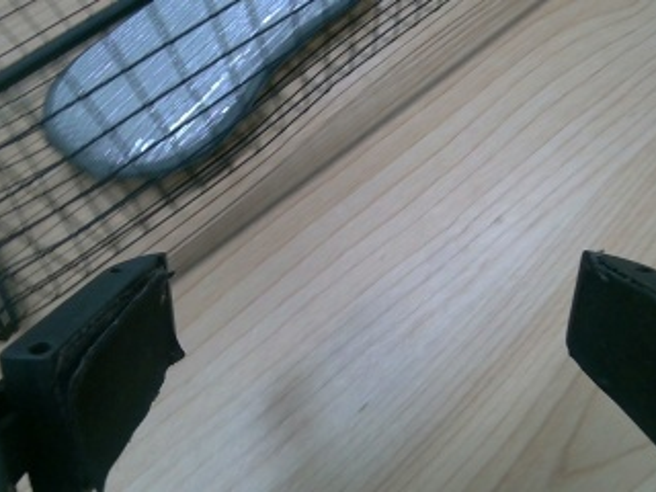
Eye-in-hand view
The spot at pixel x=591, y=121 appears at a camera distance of 7.1 inches.
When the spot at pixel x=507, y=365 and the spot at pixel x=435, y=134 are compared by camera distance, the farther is the spot at pixel x=435, y=134.
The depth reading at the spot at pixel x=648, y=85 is 7.2 inches.
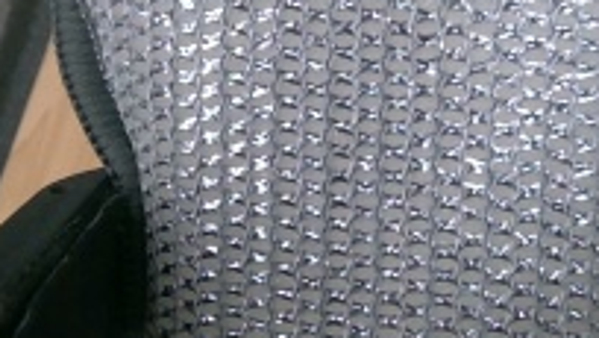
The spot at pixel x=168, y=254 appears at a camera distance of 3.2 inches.
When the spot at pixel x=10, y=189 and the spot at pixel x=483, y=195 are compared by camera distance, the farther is the spot at pixel x=10, y=189.
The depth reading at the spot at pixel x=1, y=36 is 49.1 inches.
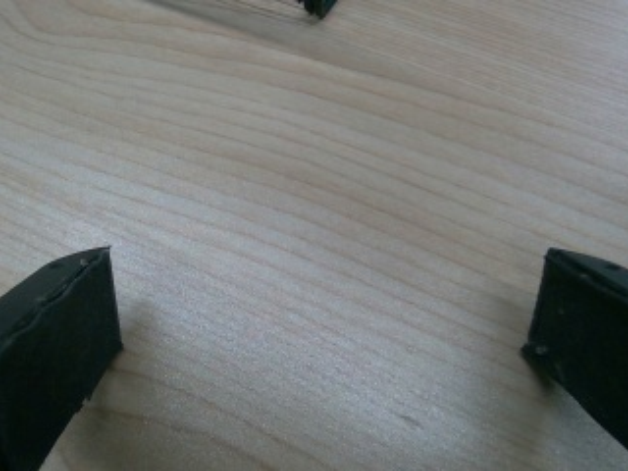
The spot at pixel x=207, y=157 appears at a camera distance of 4.7 inches.
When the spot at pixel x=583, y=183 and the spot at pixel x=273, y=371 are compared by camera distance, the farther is the spot at pixel x=583, y=183.
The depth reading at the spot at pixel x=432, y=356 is 3.9 inches.
